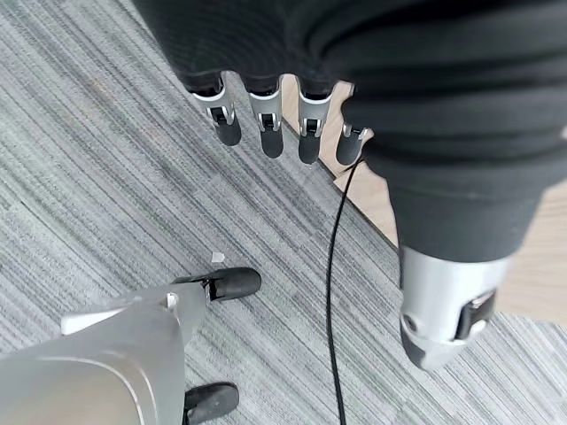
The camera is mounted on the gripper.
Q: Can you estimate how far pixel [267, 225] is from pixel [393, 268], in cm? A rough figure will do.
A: 34 cm
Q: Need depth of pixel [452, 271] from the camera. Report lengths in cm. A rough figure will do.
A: 7 cm
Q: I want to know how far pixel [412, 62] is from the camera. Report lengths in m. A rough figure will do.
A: 0.05 m
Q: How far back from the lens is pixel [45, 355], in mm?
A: 138 mm
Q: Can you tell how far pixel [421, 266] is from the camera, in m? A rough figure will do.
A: 0.08 m
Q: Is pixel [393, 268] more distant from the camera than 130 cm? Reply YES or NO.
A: NO
